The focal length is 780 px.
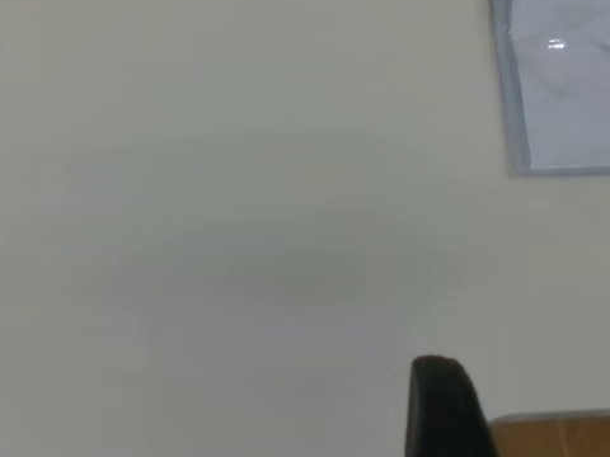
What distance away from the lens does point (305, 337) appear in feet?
1.591

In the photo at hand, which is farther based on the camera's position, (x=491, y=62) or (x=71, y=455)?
(x=491, y=62)

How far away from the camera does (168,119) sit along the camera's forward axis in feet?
1.812

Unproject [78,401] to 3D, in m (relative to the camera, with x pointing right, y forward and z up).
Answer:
(-0.136, 0.466, -0.104)

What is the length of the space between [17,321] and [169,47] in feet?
0.749

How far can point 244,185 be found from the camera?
530mm

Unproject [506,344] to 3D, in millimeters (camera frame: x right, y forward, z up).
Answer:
(125, 485, -72)

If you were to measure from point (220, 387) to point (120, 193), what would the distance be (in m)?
0.152

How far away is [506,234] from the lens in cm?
51.7

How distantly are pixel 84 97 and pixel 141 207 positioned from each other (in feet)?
0.331

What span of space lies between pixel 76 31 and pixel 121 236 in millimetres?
176

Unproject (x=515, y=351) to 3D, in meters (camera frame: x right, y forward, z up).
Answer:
(0.130, 0.483, -0.076)

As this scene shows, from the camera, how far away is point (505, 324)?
49.0cm

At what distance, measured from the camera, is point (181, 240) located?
51.2 cm

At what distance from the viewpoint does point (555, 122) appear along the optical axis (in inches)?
21.80

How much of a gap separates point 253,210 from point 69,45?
0.195m

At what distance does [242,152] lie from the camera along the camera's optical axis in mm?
541

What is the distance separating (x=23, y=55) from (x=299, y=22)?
0.673 feet

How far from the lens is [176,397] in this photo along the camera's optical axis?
468 millimetres

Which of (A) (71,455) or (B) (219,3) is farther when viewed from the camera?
(B) (219,3)
